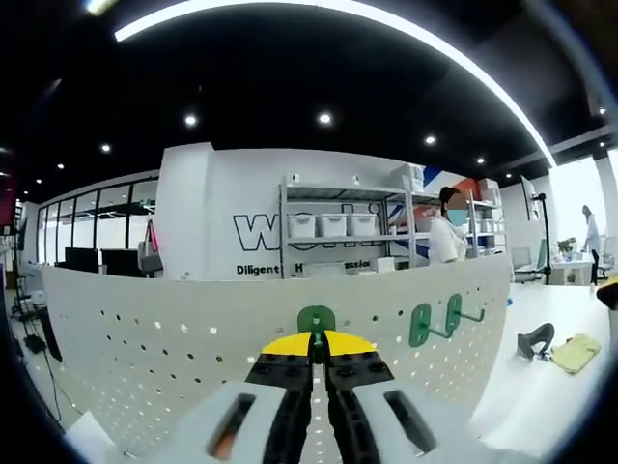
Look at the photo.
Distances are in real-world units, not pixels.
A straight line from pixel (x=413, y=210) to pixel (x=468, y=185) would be 2.2 metres long.
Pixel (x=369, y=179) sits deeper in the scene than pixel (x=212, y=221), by 0.5 metres.
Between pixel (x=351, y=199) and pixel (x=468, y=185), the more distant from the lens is pixel (x=468, y=185).
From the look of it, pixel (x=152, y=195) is 2.6 metres from the camera.
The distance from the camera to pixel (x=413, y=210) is 2.8 metres.
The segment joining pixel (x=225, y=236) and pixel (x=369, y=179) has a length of 2.2 metres.
